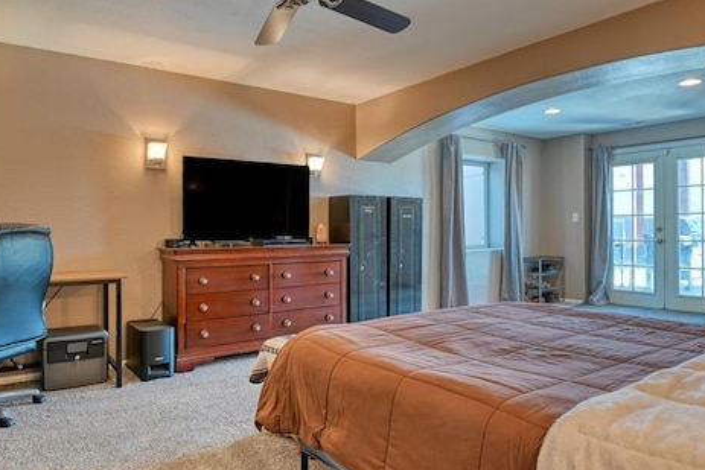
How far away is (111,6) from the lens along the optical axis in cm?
288

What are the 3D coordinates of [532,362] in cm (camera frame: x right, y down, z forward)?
(60, 43, 162)

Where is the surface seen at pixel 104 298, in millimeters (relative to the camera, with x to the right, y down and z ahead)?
(-1951, 501, 3736)

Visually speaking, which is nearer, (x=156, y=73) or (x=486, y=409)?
(x=486, y=409)

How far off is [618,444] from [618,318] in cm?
159

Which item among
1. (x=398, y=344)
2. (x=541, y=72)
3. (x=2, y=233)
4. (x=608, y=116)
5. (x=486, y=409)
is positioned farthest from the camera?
(x=608, y=116)

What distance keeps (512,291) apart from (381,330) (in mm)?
4909

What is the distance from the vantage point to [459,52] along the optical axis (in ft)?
12.1

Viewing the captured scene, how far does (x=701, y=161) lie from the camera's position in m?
5.96

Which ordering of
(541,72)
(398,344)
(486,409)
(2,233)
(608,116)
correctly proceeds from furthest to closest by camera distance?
1. (608,116)
2. (541,72)
3. (2,233)
4. (398,344)
5. (486,409)

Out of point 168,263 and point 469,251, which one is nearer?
point 168,263

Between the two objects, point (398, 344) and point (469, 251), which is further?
point (469, 251)

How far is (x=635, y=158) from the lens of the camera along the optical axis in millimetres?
6550

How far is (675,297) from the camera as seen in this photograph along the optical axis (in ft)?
20.4

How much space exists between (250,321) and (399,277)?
1818 mm

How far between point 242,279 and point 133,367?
1.05m

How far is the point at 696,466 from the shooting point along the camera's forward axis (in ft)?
3.00

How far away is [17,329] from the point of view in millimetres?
2743

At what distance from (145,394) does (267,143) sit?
248 centimetres

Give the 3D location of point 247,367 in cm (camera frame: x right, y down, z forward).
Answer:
(-85, 106, 385)

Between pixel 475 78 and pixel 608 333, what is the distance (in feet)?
8.26

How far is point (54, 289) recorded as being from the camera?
3590 mm

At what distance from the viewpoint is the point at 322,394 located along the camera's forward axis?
1.71 m
